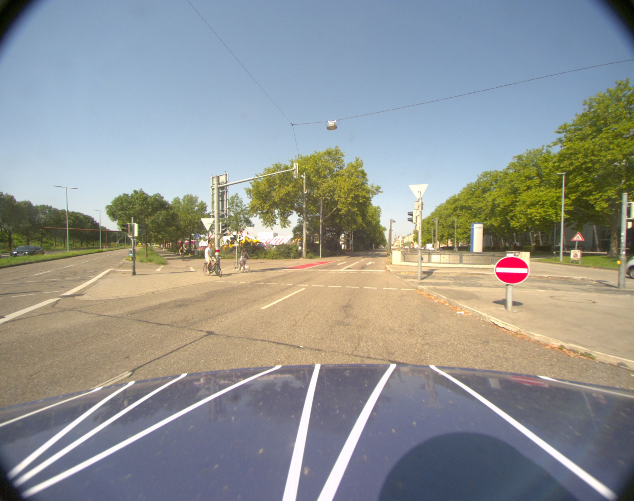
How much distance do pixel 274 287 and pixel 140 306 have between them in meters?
4.48

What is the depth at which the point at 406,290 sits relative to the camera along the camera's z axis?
874 centimetres

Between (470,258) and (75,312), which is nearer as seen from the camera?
(75,312)

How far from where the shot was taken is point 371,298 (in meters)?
7.60

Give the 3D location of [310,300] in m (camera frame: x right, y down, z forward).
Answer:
(-0.26, 1.53, 7.15)

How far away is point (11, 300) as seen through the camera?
751 cm

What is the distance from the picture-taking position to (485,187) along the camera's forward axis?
47773mm

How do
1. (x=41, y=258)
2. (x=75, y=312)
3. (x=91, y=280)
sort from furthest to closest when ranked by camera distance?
(x=41, y=258) > (x=91, y=280) > (x=75, y=312)

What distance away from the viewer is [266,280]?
1190cm

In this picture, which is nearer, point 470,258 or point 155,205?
point 470,258

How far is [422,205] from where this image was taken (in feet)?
33.1

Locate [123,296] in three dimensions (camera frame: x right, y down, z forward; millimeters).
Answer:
(-7069, 1586, 8083)

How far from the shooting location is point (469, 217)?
49962 mm

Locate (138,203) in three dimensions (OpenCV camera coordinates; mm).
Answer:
(-20579, -5602, 25420)

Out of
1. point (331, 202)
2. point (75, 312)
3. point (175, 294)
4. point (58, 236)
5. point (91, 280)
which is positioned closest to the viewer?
point (75, 312)

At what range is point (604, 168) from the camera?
2068 cm

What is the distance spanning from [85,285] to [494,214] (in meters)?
51.6

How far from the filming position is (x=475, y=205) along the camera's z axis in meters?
46.6

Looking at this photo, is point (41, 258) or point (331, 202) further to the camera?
point (331, 202)

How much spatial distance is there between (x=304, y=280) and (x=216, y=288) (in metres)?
4.21

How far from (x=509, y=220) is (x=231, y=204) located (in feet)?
140

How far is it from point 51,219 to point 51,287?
77.9 m

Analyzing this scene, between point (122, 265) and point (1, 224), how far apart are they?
42933mm
